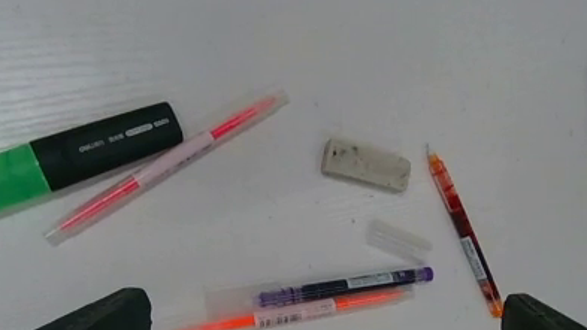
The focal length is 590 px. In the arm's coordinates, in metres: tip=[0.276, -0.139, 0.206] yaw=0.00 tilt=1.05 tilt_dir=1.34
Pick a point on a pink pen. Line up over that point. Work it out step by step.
Pink pen: pixel (257, 108)
Where the gripper would land: (207, 305)
Offset right in the image ~ 0.023 m
Offset up in the image ~ 0.114 m
Image right, in the arm's axes = (cos(yaw), sin(yaw)) = (cos(0.00), sin(0.00)) = (1.000, 0.000)
Image up, in the arm's axes = (-sin(yaw), cos(yaw)) = (0.000, 1.000)
Move = offset right * image right + offset up * image up = 0.023 * (1.000, 0.000) + 0.114 * (0.000, 1.000) = (0.023, 0.114) m
Goal = tip + move = (0.276, -0.139) + (0.023, 0.114) = (0.299, -0.025) m
Distance to move = sqrt(0.023**2 + 0.114**2) = 0.116 m
Lined up to begin with (within 0.02 m)? 0.116 >= 0.02, so no
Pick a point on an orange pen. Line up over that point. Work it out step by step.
Orange pen: pixel (324, 308)
Where the gripper would land: (207, 305)
Offset right in the image ~ 0.067 m
Offset up in the image ~ -0.001 m
Image right, in the arm's axes = (cos(yaw), sin(yaw)) = (cos(0.00), sin(0.00)) = (1.000, 0.000)
Image up, in the arm's axes = (-sin(yaw), cos(yaw)) = (0.000, 1.000)
Move = offset right * image right + offset up * image up = 0.067 * (1.000, 0.000) + (-0.001) * (0.000, 1.000) = (0.067, -0.001) m
Goal = tip + move = (0.276, -0.139) + (0.067, -0.001) = (0.343, -0.140) m
Distance to move = sqrt(0.067**2 + (-0.001)**2) = 0.067 m
Lined up to begin with (within 0.02 m)? 0.067 >= 0.02, so no
